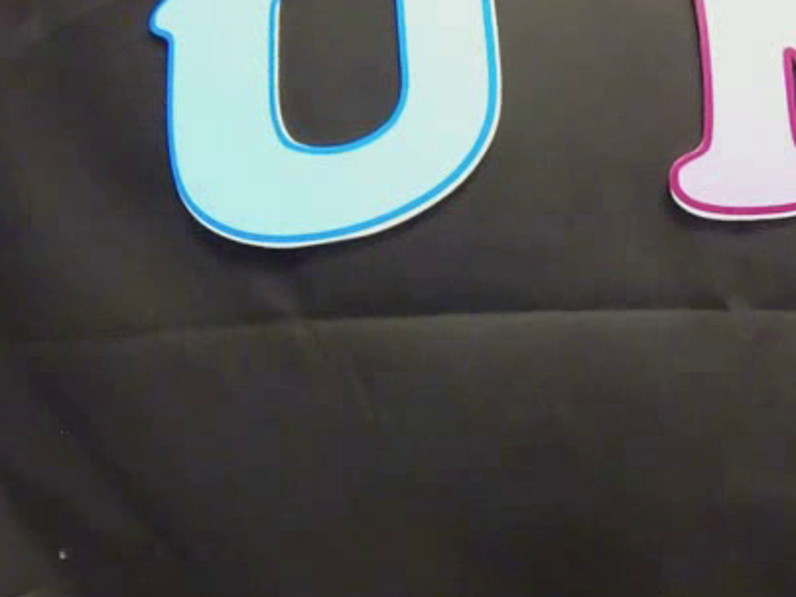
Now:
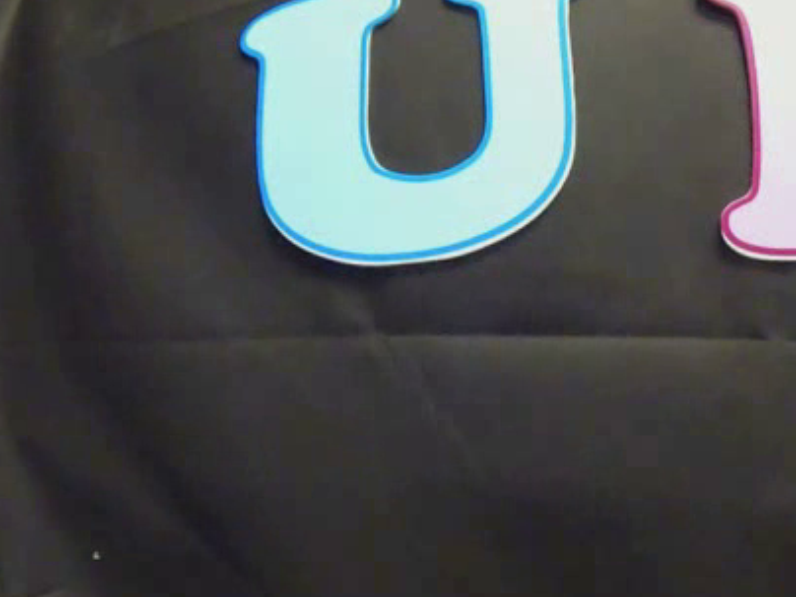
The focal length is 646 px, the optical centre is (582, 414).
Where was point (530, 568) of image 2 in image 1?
[484, 562]
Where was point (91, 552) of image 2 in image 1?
[56, 556]
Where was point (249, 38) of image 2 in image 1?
[158, 18]
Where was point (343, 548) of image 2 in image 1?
[292, 546]
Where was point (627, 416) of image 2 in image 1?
[575, 400]
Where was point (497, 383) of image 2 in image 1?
[432, 368]
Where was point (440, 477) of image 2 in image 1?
[381, 471]
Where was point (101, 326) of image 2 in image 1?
[38, 328]
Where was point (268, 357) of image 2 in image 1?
[197, 351]
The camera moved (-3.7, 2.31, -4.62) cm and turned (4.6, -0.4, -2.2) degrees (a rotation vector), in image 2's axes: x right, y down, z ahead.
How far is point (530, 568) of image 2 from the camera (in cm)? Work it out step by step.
Same point in image 1: (484, 562)
Lens distortion: too large to triangulate
Depth by eye ≈ 54.3 cm
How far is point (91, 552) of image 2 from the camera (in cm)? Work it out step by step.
Same point in image 1: (56, 556)
Lens distortion: too large to triangulate
Depth by eye ≈ 58.5 cm
